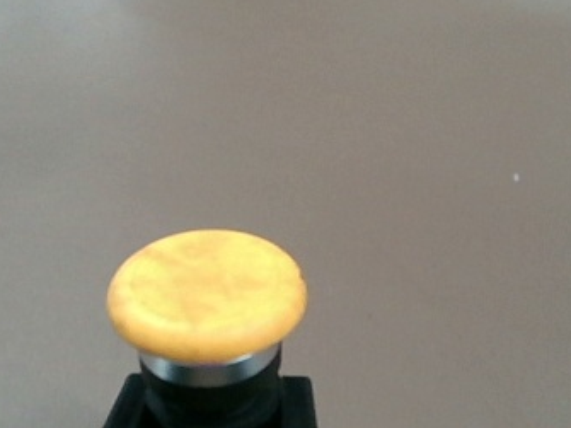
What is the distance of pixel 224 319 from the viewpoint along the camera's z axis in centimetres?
11.2

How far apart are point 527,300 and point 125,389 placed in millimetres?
149

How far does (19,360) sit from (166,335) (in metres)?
0.14

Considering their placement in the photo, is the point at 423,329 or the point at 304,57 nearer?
the point at 423,329

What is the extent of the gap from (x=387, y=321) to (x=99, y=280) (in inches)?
4.38

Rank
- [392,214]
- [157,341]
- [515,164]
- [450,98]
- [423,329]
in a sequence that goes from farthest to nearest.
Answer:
[450,98], [515,164], [392,214], [423,329], [157,341]

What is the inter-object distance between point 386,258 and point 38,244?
14.5 cm

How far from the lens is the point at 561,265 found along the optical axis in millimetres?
251

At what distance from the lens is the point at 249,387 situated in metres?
0.12

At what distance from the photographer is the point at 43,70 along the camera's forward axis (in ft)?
1.38

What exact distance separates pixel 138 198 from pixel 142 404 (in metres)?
0.17

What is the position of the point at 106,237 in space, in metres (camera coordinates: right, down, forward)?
(-0.076, 0.010, 0.277)

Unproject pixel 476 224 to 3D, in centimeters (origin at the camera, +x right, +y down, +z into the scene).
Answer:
(7.8, 0.4, 27.2)

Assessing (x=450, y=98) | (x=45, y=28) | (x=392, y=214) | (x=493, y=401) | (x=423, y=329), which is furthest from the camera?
(x=45, y=28)

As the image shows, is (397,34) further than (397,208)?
Yes

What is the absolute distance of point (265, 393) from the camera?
0.416 ft

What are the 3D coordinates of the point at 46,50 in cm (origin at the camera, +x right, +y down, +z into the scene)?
(-16.5, -11.3, 44.7)

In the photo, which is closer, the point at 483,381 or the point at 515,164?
the point at 483,381

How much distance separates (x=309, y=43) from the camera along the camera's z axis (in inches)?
16.79

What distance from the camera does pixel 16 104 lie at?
382 mm

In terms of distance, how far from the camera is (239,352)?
11.1 cm

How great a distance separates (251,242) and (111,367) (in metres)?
0.11

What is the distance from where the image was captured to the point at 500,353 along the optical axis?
219 millimetres
